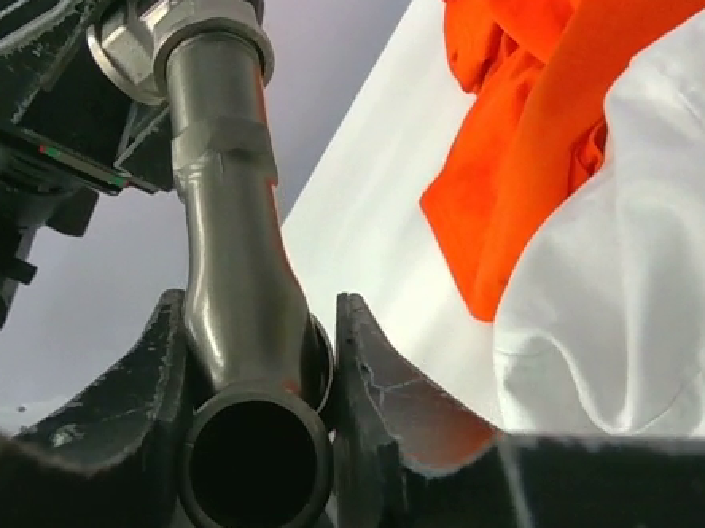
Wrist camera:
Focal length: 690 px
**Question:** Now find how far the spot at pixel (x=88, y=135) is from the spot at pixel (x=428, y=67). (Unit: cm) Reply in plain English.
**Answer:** The 3D distance between the spot at pixel (x=428, y=67) and the spot at pixel (x=88, y=135) comes to 41.3 cm.

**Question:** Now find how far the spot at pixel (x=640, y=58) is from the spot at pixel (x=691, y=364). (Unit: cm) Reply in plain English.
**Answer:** The 3D distance between the spot at pixel (x=691, y=364) and the spot at pixel (x=640, y=58) comes to 11.9 cm.

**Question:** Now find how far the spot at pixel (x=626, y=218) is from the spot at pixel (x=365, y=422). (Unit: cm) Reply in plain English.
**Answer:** The 3D distance between the spot at pixel (x=365, y=422) and the spot at pixel (x=626, y=218) comes to 19.2 cm.

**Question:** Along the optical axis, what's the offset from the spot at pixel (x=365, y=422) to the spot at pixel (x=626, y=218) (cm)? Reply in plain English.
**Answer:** Taking the spot at pixel (x=365, y=422) as the reference, the spot at pixel (x=626, y=218) is farther away by 16.5 cm.

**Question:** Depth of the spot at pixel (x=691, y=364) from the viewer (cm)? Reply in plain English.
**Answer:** The camera sees the spot at pixel (x=691, y=364) at a depth of 23.7 cm.

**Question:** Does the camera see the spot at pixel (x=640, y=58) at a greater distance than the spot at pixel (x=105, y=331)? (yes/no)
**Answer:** no

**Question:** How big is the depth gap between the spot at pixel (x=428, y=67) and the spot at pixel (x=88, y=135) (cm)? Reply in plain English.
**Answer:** Along the optical axis, the spot at pixel (x=428, y=67) is offset behind the spot at pixel (x=88, y=135) by 36.7 cm.

